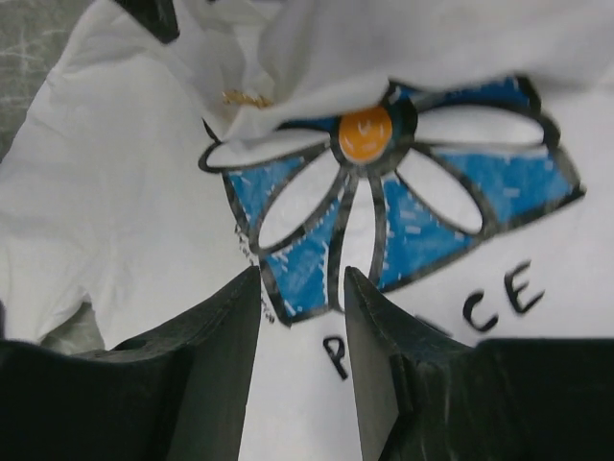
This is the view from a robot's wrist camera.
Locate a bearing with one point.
I can't spot any bearing.
